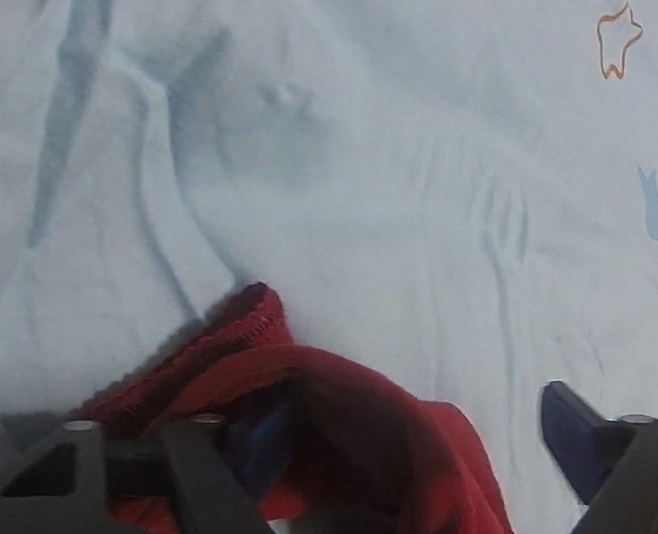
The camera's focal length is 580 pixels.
Q: Under 40 cm from the camera, the point at (311,49)?
A: yes
Q: Can you tell if the point at (302,31) is closer to the camera than the point at (370,240)?
A: yes
Q: Which one is farther, camera-wise: the point at (41,10) or the point at (526,153)?
A: the point at (526,153)
Q: how far away is the point at (486,53) from the point at (526,153)
A: 7.0 cm
Q: What is the distance between the camera and the point at (91,22)?
A: 13.1 cm
Q: how about the point at (486,53), is it farther than 20 cm from the camera
A: yes
Q: Using depth, how far is the point at (91,22) from the point at (302,31)?
A: 7.3 cm
Q: Please give distance of the point at (311,49) from the point at (41,10).
A: 9.1 cm
